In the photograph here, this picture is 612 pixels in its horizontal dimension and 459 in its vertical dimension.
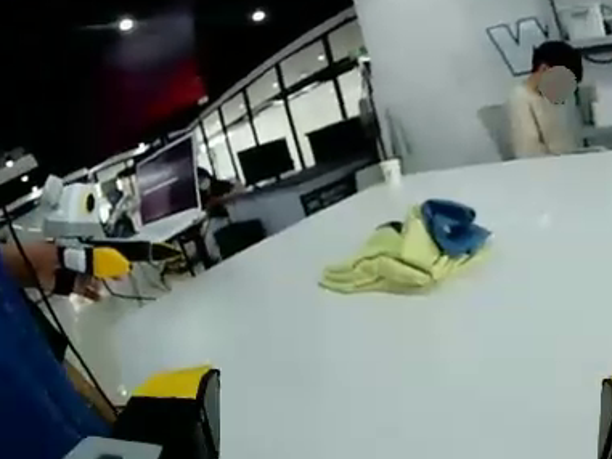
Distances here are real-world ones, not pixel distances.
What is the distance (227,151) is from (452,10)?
4824 millimetres

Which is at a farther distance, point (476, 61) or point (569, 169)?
point (476, 61)

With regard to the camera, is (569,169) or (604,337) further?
(569,169)

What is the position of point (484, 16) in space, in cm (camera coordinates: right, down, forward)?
(131.8, -175.3, 207.7)

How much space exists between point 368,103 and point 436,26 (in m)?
0.907

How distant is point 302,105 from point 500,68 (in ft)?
9.549

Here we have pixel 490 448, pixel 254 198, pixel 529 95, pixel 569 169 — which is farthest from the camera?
pixel 254 198

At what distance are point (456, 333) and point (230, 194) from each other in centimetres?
329.8

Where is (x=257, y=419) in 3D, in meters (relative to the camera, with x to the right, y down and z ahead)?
(-0.056, 0.177, 0.286)

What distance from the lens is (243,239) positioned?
119.93 inches

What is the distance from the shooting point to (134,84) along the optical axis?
2.955 feet

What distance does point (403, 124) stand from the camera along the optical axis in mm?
2821

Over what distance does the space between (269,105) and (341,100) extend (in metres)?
1.469

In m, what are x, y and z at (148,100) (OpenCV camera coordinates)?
(-0.497, -0.371, 0.900)

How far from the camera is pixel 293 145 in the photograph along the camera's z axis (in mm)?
4971

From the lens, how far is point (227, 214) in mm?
3414

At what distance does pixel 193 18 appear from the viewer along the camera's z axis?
2.650 ft

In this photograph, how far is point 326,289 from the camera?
0.521 meters

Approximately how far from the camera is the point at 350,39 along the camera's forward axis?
364.7 cm

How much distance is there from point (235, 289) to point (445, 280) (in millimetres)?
418

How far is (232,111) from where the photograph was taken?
5.828m

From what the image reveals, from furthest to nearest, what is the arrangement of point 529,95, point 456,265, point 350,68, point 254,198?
point 350,68 → point 254,198 → point 529,95 → point 456,265
